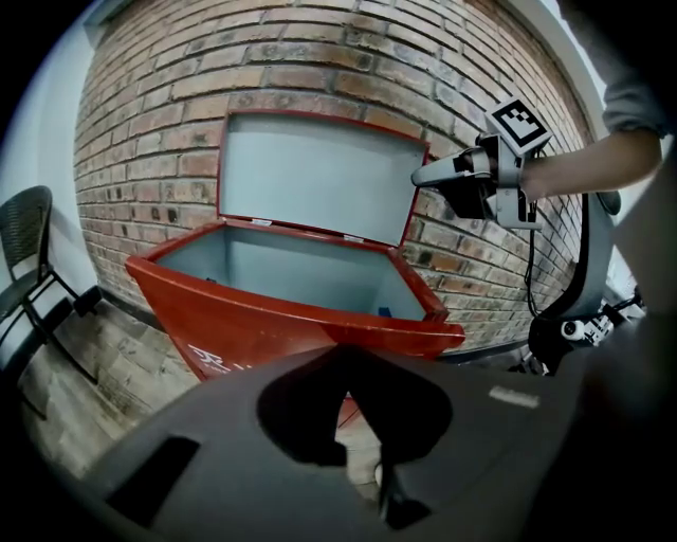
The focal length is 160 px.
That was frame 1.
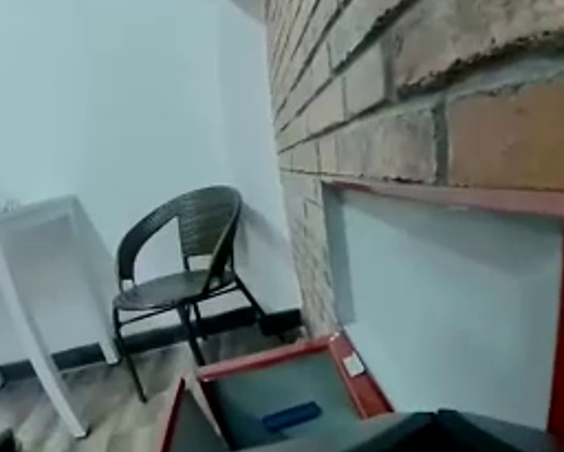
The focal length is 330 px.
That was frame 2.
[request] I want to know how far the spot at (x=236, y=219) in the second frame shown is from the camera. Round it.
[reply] About 118 centimeters
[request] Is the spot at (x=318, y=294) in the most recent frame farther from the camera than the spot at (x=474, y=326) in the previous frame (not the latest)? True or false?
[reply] True
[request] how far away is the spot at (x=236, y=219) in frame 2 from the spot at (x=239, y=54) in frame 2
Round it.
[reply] About 68 centimeters
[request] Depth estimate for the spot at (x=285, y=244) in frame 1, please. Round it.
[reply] About 29 centimeters
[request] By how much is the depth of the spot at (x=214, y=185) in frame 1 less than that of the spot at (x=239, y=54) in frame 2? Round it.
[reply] 111 centimeters
